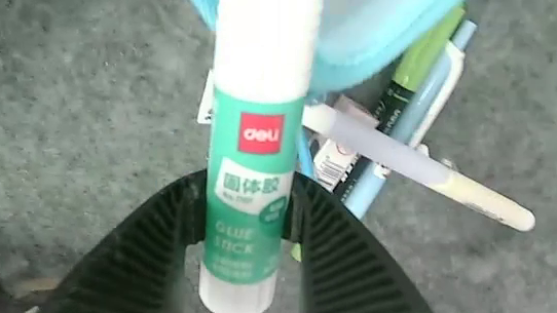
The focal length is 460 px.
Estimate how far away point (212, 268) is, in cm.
12.4
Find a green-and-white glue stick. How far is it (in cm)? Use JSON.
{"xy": [255, 71], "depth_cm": 9.8}
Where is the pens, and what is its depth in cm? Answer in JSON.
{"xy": [417, 104], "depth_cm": 20.0}
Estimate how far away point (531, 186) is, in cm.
22.8
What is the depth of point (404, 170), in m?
0.210
